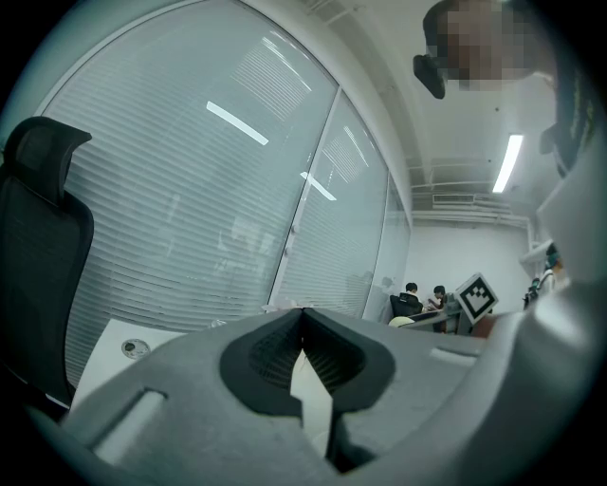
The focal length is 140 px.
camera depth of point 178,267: 332 mm
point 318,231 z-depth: 701 mm
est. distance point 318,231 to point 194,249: 523 mm
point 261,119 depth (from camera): 447 mm
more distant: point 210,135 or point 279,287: point 279,287
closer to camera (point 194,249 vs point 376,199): point 194,249
